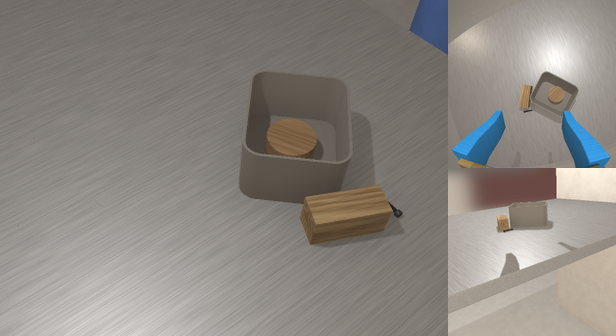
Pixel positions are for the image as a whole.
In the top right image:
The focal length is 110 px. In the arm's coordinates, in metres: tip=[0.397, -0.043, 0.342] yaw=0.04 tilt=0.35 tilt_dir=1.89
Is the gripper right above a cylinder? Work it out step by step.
Cylinder: pixel (556, 94)
Where the gripper would land: (546, 97)
Error right in the image ≈ 0.034 m
Error up in the image ≈ 0.011 m
Image right, in the arm's axes = (cos(yaw), sin(yaw)) = (cos(0.04), sin(0.04)) = (0.999, 0.040)
Image up, in the arm's axes = (-sin(yaw), cos(yaw)) = (-0.040, 0.999)
Move = error right * image right + error up * image up = 0.034 * (0.999, 0.040) + 0.011 * (-0.040, 0.999) = (0.034, 0.012) m
Target = tip + move = (0.397, -0.043) + (0.034, 0.012) = (0.431, -0.031) m
Distance to move = sqrt(0.034^2 + 0.012^2) = 0.036 m
Lined up (within 0.02 m)? 0.036 >= 0.02, so no
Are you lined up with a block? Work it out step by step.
Block: pixel (525, 96)
Where the gripper would land: (546, 97)
Error right in the image ≈ -0.068 m
Error up in the image ≈ 0.004 m
Image right, in the arm's axes = (cos(yaw), sin(yaw)) = (cos(0.04), sin(0.04)) = (0.999, 0.040)
Image up, in the arm's axes = (-sin(yaw), cos(yaw)) = (-0.040, 0.999)
Move = error right * image right + error up * image up = -0.068 * (0.999, 0.040) + 0.004 * (-0.040, 0.999) = (-0.068, 0.001) m
Target = tip + move = (0.397, -0.043) + (-0.068, 0.001) = (0.329, -0.042) m
Distance to move = sqrt((-0.068)^2 + 0.001^2) = 0.068 m
Lined up (within 0.02 m)? 0.068 >= 0.02, so no
